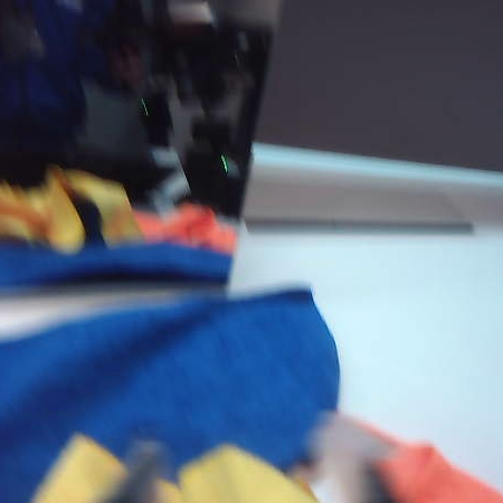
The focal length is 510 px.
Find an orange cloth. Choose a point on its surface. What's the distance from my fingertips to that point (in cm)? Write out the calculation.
Where the fingertips would meet: pixel (259, 473), depth ≈ 9.5 cm
Orange cloth: pixel (191, 226), depth ≈ 41.3 cm
Forward = object depth − fingertip depth = 41.3 − 9.5 = 31.8 cm
Right of the fingertips ≈ -8.6 cm
Down from the fingertips ≈ -7.3 cm
Straight-line distance = √(forward² + right² + down²) = √(31.8² + (-8.6)² + (-7.3)²) = 33.7 cm
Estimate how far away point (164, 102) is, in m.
0.35
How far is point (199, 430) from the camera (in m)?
0.32
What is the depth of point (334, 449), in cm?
35.5
